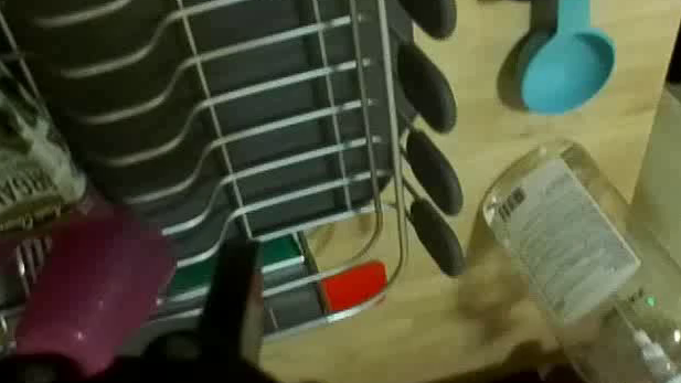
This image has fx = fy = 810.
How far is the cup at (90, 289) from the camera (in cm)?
46.0
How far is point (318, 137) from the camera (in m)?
0.551
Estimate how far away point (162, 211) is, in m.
0.483
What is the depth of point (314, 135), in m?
0.548
